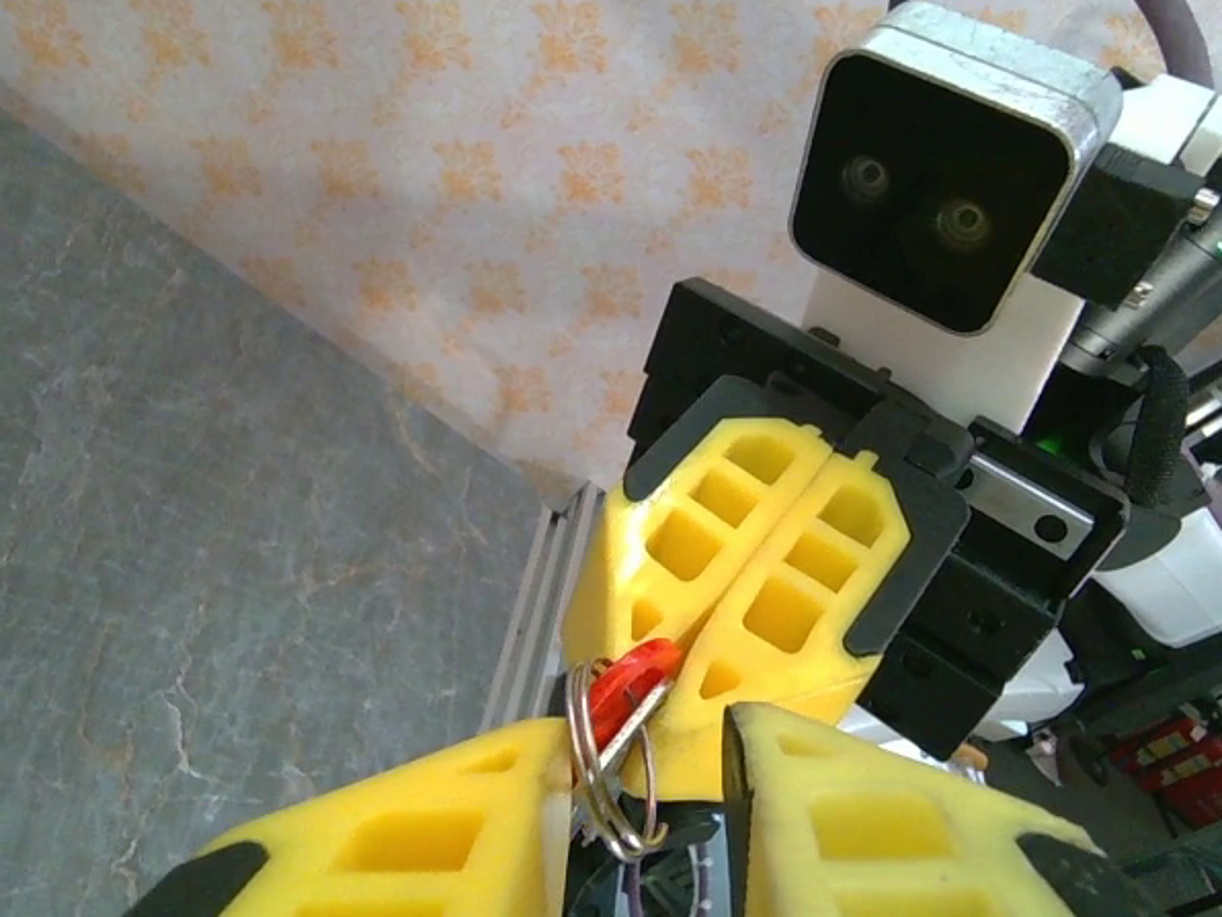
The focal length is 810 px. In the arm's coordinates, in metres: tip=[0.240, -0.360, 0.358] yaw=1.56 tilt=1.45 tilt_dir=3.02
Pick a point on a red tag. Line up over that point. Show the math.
Red tag: at (626, 682)
Going straight down, the gripper lands at: (607, 778)
Offset right in the image ≈ -0.002 m
Offset up in the image ≈ 0.010 m
Image right, in the arm's axes = (cos(yaw), sin(yaw)) = (cos(1.56), sin(1.56)) = (0.011, 1.000)
Image up, in the arm's axes = (-sin(yaw), cos(yaw)) = (-1.000, 0.011)
Move = offset right × image right + offset up × image up = -0.002 × (0.011, 1.000) + 0.010 × (-1.000, 0.011) = (-0.010, -0.002) m
Goal = tip + move = (0.240, -0.360) + (-0.010, -0.002) = (0.230, -0.362) m
Length of the move = √((-0.010)² + (-0.002)²) = 0.010 m
Already lined up (within 0.02 m)? 0.010 < 0.02, so yes
